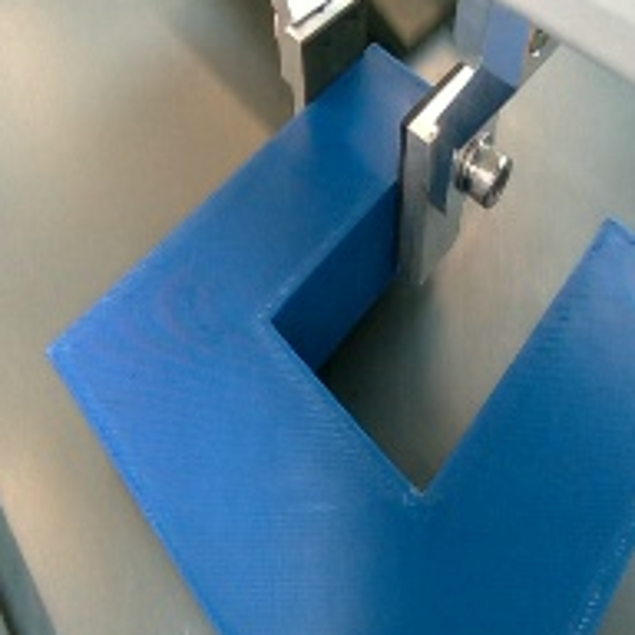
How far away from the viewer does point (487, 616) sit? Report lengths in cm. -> 8.6 cm
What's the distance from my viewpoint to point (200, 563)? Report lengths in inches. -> 3.7 in
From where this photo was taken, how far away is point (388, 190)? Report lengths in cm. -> 13.0 cm
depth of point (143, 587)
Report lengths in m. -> 0.127 m
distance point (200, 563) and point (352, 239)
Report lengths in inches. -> 2.6 in
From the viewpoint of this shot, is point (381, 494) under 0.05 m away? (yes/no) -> no
